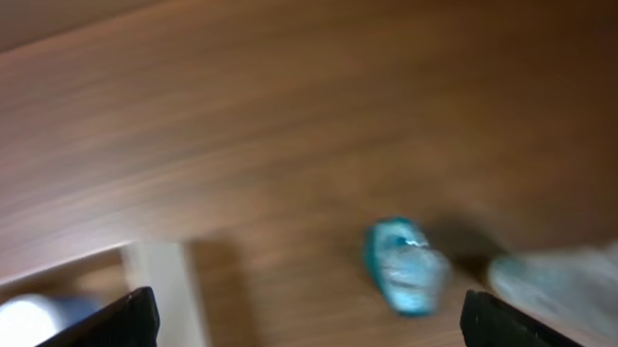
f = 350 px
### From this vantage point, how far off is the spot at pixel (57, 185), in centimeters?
~44.9 cm

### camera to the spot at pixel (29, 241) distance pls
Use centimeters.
~43.7 cm

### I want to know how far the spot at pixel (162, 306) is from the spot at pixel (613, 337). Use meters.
~0.450 m

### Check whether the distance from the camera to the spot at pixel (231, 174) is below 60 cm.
yes

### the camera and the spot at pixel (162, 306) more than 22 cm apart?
yes

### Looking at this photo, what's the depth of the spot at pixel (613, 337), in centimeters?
~34.3 cm

